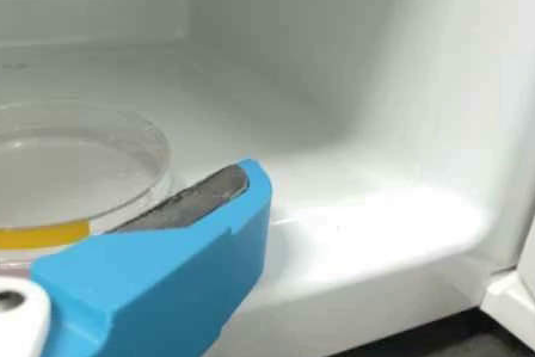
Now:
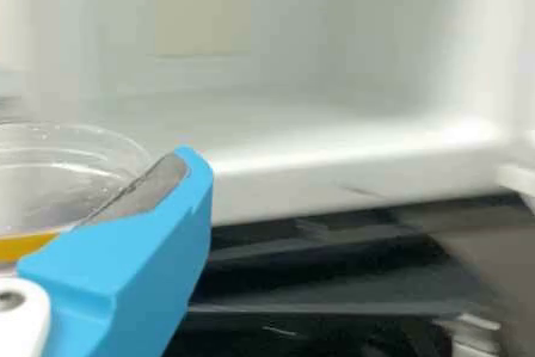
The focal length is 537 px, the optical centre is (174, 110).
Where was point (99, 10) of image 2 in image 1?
out of view
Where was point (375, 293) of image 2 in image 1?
out of view
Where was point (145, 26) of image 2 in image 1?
out of view
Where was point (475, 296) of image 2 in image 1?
out of view
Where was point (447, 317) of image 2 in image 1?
out of view
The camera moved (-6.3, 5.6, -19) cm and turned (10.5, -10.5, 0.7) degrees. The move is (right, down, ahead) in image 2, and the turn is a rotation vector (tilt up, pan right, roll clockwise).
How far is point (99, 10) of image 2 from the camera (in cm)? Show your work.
Match in image 1: out of view, so can't triangulate
Depth by eye ≈ 56.0 cm
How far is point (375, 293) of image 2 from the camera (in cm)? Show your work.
Match in image 1: out of view, so can't triangulate
Depth by eye ≈ 31.4 cm
